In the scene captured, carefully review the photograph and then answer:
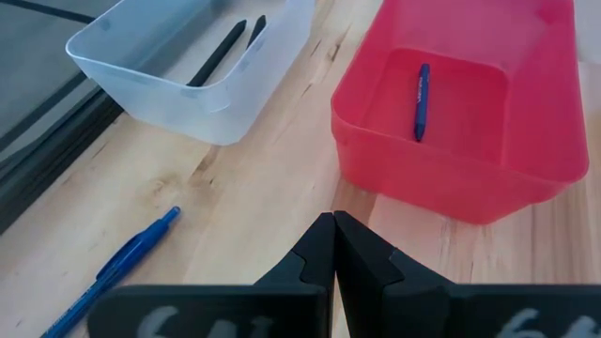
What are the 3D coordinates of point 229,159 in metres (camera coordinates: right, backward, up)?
(-0.056, -0.231, 0.010)

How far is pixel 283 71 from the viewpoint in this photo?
0.898ft

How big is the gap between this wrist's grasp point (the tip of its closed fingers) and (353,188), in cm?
10.8

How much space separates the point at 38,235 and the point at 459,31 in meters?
0.364

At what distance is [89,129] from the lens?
0.787 feet

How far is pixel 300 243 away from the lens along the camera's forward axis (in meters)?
0.079

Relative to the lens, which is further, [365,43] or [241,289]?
[365,43]

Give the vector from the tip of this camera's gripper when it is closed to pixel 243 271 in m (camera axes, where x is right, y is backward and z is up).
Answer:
(-0.046, -0.075, -0.042)

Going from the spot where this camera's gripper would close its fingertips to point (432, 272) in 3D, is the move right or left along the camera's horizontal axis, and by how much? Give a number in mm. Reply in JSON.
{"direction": "right", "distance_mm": 17}

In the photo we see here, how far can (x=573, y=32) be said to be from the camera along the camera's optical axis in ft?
0.644

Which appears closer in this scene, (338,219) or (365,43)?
(338,219)

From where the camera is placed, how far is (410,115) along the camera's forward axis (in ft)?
0.821

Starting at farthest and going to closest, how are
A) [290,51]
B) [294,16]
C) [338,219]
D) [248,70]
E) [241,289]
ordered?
[290,51]
[294,16]
[248,70]
[338,219]
[241,289]

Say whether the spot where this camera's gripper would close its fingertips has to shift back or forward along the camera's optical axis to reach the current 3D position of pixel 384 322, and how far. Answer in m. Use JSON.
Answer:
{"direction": "back", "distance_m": 0.052}

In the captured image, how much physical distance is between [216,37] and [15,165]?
0.202 meters

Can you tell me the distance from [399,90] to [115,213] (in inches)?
9.58

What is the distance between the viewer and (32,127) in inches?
55.02

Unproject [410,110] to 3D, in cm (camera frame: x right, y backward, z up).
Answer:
(9.0, -25.4, 5.2)

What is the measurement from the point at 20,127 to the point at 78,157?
5.389 ft

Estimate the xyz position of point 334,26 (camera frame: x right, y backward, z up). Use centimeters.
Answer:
(3.3, -32.2, 15.4)

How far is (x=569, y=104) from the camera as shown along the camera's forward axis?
168 mm

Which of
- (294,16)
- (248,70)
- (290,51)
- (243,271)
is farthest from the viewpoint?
(290,51)

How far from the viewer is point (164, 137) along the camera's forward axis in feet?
0.801

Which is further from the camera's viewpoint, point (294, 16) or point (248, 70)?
point (294, 16)

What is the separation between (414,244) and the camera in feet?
0.627

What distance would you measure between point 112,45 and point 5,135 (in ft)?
5.450
